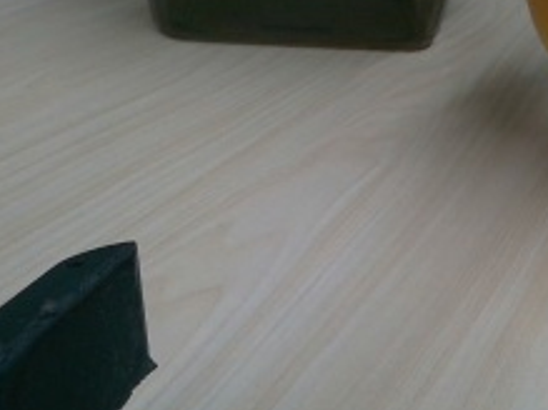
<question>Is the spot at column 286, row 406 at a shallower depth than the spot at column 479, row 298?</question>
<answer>Yes.</answer>
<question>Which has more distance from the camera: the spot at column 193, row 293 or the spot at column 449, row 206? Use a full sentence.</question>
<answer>Of the spot at column 449, row 206 and the spot at column 193, row 293, the more remote from the camera is the spot at column 449, row 206.</answer>
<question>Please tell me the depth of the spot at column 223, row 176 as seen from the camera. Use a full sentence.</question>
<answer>The spot at column 223, row 176 is at a depth of 27.1 centimeters.</answer>
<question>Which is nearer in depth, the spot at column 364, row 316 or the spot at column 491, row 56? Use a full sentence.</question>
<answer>Of the spot at column 364, row 316 and the spot at column 491, row 56, the camera is closer to the spot at column 364, row 316.</answer>
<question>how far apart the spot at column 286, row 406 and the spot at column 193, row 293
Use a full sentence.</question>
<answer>The real-world distance between the spot at column 286, row 406 and the spot at column 193, row 293 is approximately 6.0 centimeters.</answer>
